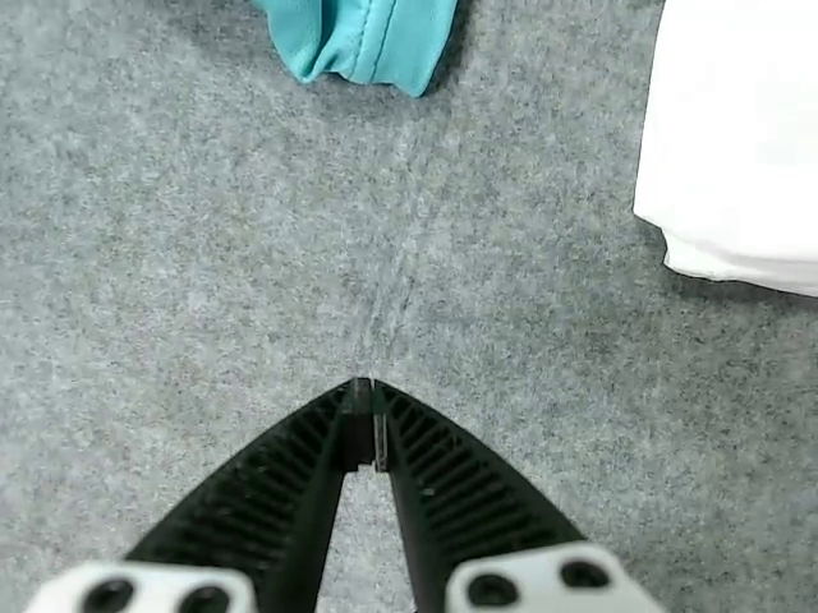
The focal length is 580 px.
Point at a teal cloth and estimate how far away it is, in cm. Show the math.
Location: (371, 41)
Opposite edges: (276, 48), (442, 48)
Apparent size = 442 - 276 = 166 px
True size ≈ 5.2 cm
Depth = focal length · true size / apparent size = 580 · 5.2 / 166 = 18.2 cm
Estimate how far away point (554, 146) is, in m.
0.195
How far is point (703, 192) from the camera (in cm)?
18.6
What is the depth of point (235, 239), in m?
0.212
